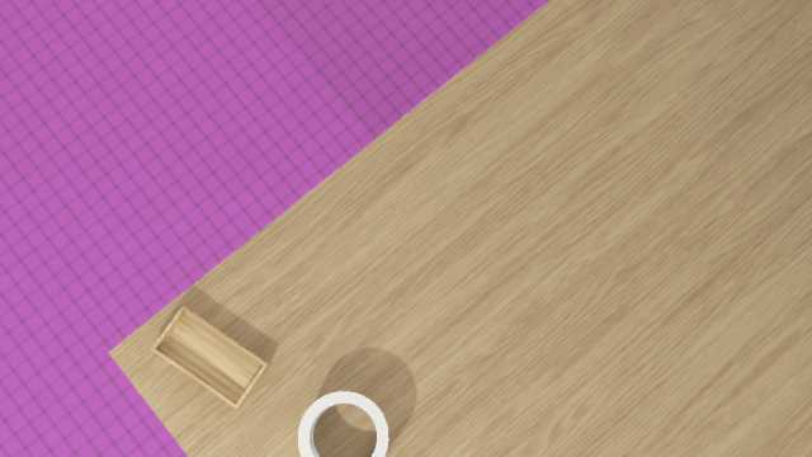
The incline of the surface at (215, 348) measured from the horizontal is 0°.
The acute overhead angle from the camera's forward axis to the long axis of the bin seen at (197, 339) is 60°.
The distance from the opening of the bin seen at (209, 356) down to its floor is 2.0cm.
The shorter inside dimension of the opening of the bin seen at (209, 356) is 5.5cm.
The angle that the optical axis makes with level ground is 79°.
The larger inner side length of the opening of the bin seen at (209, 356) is 11.6cm.
